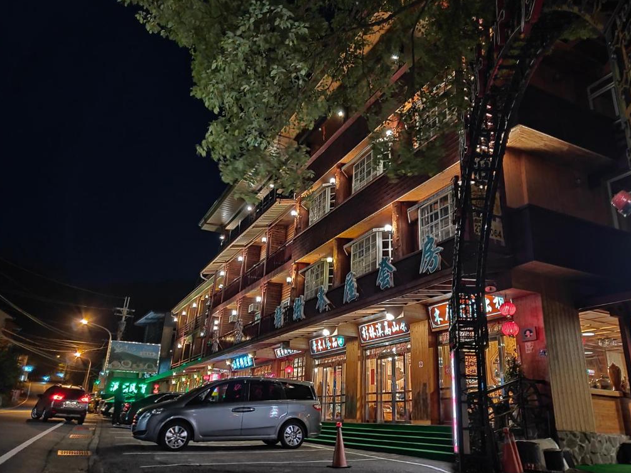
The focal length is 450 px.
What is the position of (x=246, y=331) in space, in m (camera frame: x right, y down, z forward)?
(-3.77, 5.19, 24.75)

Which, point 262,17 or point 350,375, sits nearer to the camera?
point 262,17

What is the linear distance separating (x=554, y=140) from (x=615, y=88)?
32.4ft

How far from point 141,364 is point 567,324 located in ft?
90.2

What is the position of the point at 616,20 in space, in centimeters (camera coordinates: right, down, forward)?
(222, -160, 337)

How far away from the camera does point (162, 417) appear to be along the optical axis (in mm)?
10071

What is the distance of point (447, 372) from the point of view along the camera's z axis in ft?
43.9

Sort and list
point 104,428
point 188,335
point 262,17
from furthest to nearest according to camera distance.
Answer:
point 188,335
point 104,428
point 262,17

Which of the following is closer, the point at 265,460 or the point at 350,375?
the point at 265,460

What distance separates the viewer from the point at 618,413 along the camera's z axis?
11687 mm

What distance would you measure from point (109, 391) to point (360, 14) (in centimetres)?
2888

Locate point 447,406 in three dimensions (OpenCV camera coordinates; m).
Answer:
(3.87, 4.98, 13.28)

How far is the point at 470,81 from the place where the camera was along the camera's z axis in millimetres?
8479

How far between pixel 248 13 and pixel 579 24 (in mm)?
5204

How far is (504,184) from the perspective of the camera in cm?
1194

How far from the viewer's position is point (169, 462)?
308 inches

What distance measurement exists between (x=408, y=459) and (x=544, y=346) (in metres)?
4.09

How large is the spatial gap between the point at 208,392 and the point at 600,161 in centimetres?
1241

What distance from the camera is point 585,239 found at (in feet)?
38.9

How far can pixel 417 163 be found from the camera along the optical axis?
9.61 m

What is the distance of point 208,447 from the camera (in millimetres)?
11164

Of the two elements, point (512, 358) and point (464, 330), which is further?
point (512, 358)

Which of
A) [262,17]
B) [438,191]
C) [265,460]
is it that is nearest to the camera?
[262,17]
